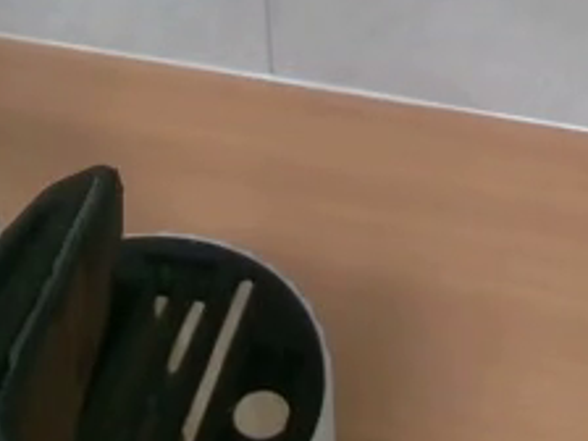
The distance from the camera to the spot at pixel (156,95) is 741 mm.
The camera is separated from the spot at pixel (292,132) by 696 mm.
From where the picture was taken, the spot at pixel (507,48) is about 623 mm away.
Comparing the spot at pixel (492,177) and the spot at pixel (11,35), the smaller distance from the camera belongs to the spot at pixel (492,177).
The z-distance from the camera to the spot at pixel (56,85) is 763 mm.
Along the camera's viewing axis, the spot at pixel (287,216) is 629 mm out.
The distance of the spot at pixel (287,216) from the spot at pixel (292,132) is about 96 mm.
